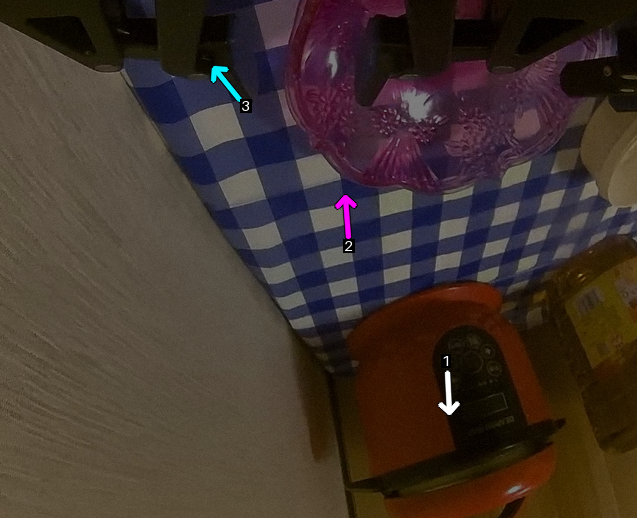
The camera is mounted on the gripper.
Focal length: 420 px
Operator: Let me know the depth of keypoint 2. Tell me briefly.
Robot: Approximately 32.1 cm.
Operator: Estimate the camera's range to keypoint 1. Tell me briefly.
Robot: Roughly 37.1 cm from the viewpoint.
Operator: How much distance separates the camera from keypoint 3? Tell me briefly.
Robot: 9.0 cm from the camera.
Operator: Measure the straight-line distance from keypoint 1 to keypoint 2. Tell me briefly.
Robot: It's about 22.6 cm.
